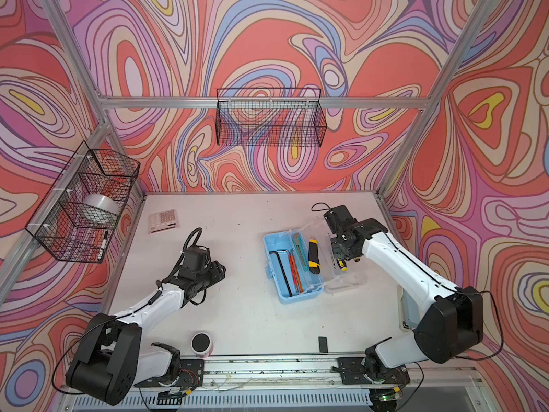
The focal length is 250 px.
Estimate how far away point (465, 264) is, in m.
0.779
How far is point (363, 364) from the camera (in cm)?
75.2
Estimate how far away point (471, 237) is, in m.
0.760
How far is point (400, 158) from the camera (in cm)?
110.7
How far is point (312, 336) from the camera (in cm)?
81.8
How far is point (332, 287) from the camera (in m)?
0.899
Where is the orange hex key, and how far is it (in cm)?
(299, 280), 93.6 cm
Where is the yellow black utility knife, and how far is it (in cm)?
(314, 267), 88.6 cm
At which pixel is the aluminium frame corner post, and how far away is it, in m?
(406, 154), 1.089 m
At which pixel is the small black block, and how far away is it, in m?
(323, 345), 0.795 m
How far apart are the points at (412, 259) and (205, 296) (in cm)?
56.6
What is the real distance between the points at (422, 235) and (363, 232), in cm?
57.8
